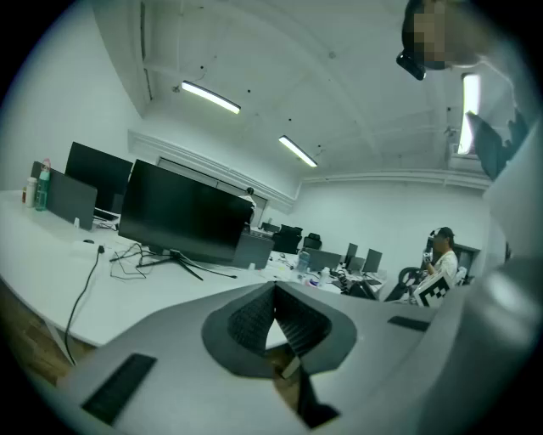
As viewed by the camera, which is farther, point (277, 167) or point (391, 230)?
point (277, 167)

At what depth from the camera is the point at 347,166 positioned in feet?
11.197

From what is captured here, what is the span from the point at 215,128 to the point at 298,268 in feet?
13.489

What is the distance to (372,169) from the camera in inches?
111.33

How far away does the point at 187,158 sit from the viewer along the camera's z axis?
2.865m

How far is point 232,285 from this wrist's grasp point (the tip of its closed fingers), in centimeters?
64.9

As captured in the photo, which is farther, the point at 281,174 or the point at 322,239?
the point at 281,174

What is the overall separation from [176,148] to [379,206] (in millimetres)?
5126

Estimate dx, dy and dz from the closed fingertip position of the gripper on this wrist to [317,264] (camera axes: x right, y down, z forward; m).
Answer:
(0.515, 0.486, 1.260)

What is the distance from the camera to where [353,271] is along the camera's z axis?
6.372ft

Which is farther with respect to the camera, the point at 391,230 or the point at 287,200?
the point at 287,200

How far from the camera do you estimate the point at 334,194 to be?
357.9 centimetres

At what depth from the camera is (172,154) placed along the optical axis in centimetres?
262.9

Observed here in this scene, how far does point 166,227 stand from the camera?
510 millimetres

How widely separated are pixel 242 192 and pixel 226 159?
3.755 ft

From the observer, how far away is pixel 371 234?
256.7cm

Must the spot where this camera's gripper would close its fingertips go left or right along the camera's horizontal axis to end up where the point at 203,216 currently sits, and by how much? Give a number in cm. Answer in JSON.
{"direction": "left", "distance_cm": 34.8}

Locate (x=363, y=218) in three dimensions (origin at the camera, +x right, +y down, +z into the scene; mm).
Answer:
(2275, 31, 2790)

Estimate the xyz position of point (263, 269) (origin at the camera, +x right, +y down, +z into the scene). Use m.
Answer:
(-0.070, 0.433, 1.015)

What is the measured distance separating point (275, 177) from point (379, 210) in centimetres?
325.3

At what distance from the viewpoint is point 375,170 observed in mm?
2668

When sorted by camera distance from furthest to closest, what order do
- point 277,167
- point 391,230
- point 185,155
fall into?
point 277,167
point 185,155
point 391,230

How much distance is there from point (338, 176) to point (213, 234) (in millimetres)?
3557

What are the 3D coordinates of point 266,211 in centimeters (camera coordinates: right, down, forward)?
(-18.3, -19.9, 455.7)

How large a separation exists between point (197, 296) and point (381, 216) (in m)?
3.532

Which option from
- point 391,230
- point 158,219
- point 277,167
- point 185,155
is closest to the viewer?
point 158,219

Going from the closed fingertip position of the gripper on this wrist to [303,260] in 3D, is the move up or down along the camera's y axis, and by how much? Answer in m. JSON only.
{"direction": "down", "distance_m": 0.239}
